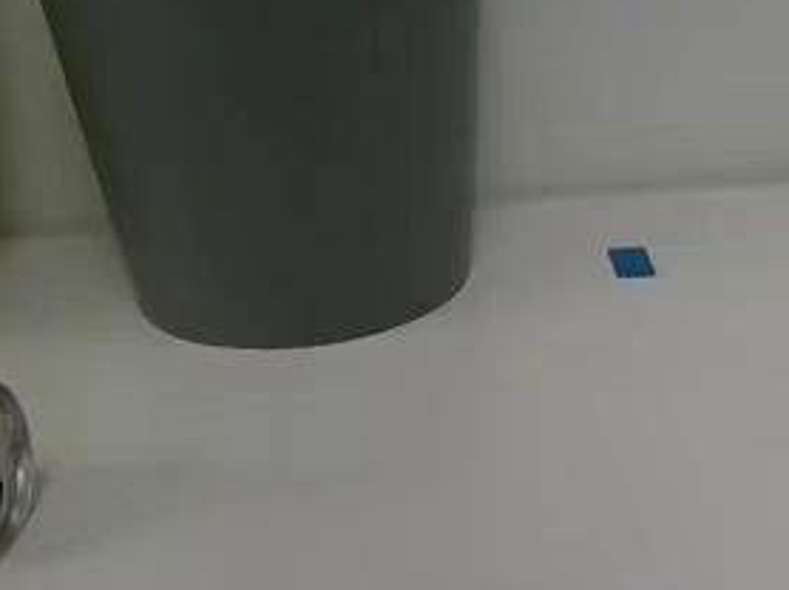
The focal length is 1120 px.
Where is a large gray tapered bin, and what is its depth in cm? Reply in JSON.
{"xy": [262, 4], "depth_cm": 39.0}
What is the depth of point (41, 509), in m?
0.37
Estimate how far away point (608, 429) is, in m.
0.40
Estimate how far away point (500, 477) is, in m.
0.37
